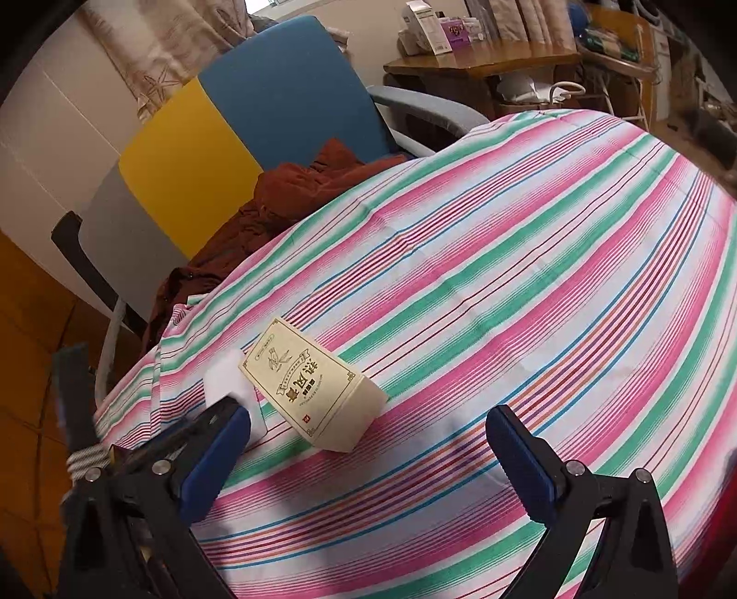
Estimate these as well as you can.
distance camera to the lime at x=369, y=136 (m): lime not visible
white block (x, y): x=228, y=373
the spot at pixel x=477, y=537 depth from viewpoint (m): 0.124
